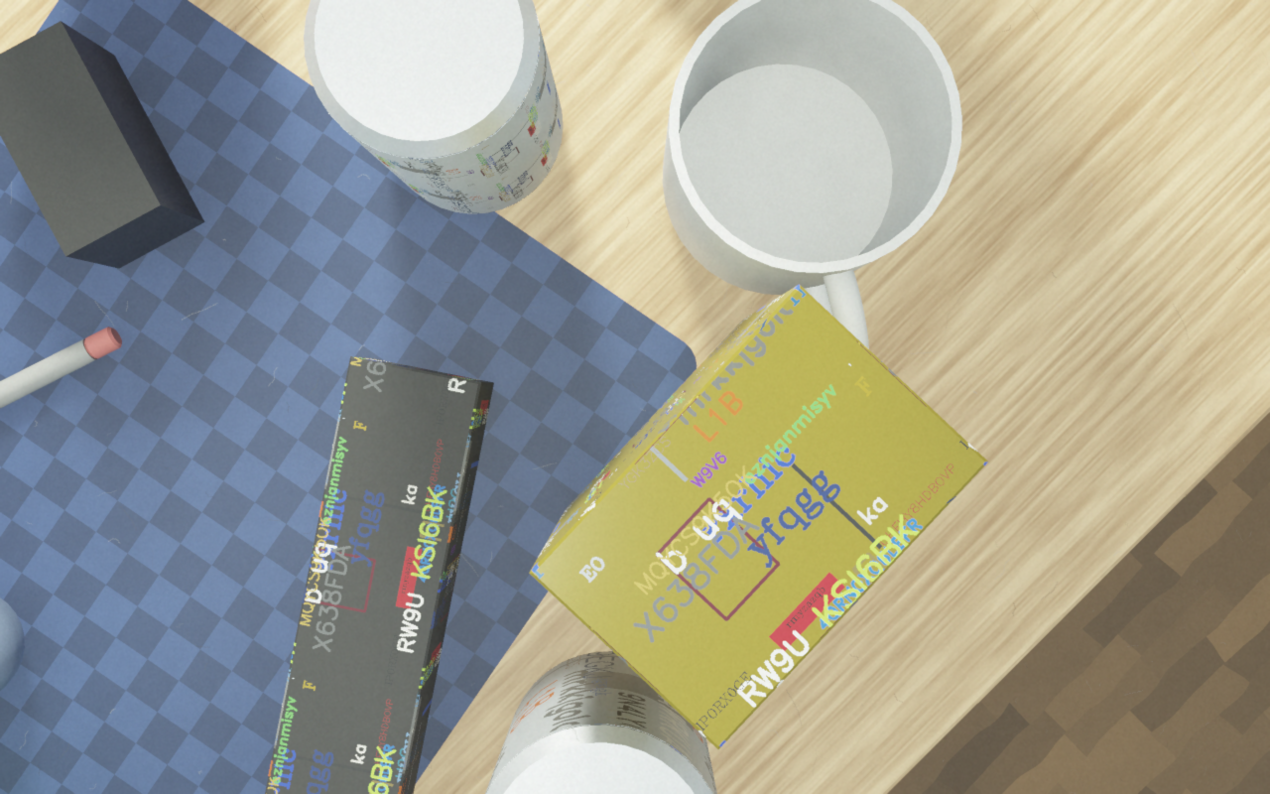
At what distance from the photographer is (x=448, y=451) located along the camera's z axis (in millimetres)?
429

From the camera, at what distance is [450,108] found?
347 millimetres

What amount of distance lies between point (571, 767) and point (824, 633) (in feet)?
0.321

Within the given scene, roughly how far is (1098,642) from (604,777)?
99.6cm

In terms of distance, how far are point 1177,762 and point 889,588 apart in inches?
36.41

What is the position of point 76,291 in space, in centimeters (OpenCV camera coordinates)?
(-20.9, -4.0, 47.0)

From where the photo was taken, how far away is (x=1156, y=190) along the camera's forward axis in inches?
18.48

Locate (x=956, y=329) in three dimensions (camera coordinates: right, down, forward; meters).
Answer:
(0.121, -0.025, 0.470)

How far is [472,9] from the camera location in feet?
1.138

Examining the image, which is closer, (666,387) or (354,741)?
(354,741)

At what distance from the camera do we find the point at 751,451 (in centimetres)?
30.5

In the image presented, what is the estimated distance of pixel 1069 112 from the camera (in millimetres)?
469

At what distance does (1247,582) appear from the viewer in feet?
4.040

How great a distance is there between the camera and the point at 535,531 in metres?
0.470

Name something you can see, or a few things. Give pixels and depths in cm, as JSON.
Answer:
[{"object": "box", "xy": [753, 512], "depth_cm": 30.6}, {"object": "can", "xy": [442, 93], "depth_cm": 34.7}]

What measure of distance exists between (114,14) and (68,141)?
71 mm

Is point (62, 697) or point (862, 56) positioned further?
point (62, 697)
